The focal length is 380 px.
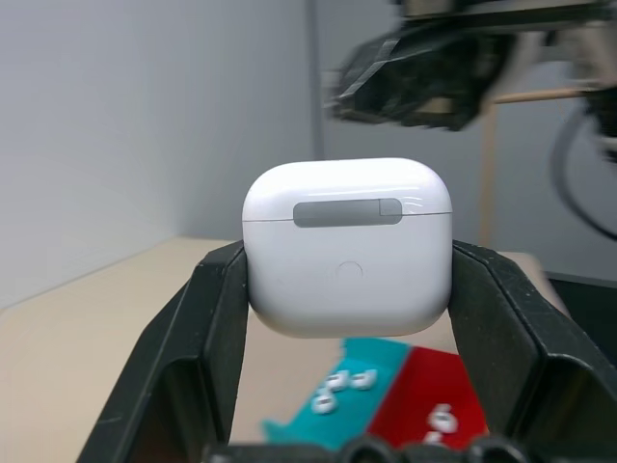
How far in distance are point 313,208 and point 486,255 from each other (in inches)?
1.54

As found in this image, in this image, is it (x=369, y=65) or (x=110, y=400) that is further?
(x=369, y=65)

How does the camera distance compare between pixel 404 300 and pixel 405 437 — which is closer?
pixel 404 300

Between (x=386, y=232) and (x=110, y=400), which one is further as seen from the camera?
(x=386, y=232)

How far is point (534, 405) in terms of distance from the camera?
0.204 ft

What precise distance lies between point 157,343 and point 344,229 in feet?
0.15

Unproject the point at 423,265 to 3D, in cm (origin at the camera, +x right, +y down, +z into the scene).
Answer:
(2.6, 0.8, 8.6)

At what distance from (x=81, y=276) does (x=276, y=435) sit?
590 millimetres

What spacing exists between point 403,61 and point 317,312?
7.7 cm

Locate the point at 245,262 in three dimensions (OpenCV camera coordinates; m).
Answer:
(-0.016, 0.007, 0.093)

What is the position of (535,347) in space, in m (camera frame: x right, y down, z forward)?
(0.036, 0.018, 0.059)

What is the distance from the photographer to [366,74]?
0.11m

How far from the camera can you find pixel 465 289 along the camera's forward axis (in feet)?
0.28

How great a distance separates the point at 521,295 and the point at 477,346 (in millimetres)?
16

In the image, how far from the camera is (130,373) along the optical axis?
6.0 centimetres

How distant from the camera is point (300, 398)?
35.1cm

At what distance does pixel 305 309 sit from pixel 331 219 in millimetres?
22

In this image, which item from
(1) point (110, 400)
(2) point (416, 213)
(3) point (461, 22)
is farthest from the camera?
(3) point (461, 22)

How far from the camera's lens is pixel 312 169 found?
89 millimetres

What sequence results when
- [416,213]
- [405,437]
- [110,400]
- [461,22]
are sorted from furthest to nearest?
[405,437] > [461,22] > [416,213] > [110,400]

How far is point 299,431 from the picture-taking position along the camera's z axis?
303mm

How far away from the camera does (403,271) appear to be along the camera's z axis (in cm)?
8.7

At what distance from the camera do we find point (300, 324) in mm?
91
